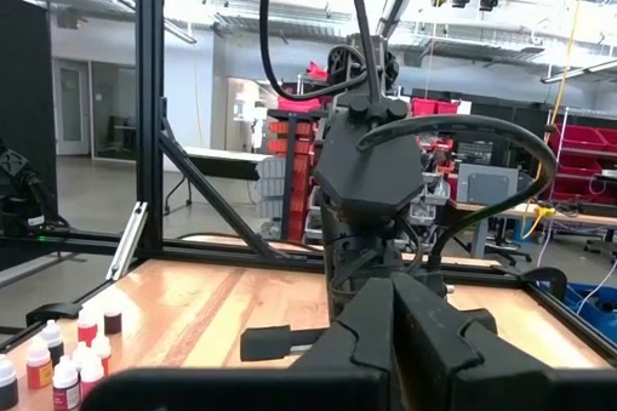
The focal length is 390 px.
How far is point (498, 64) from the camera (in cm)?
473.2
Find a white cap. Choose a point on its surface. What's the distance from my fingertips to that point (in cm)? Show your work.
Where the fingertips would meet: pixel (390, 286), depth ~ 10.9 cm
White cap: pixel (1, 369), depth ~ 33.9 cm
Forward = object depth - fingertip depth = 33.9 - 10.9 = 23.0 cm
Right of the fingertips ~ -31.5 cm
Down from the fingertips ~ 11.1 cm
Straight-line distance = sqrt(forward**2 + right**2 + down**2) = sqrt(23.0**2 + (-31.5)**2 + 11.1**2) = 40.6 cm
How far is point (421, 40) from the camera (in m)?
4.636
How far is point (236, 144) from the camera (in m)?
4.910
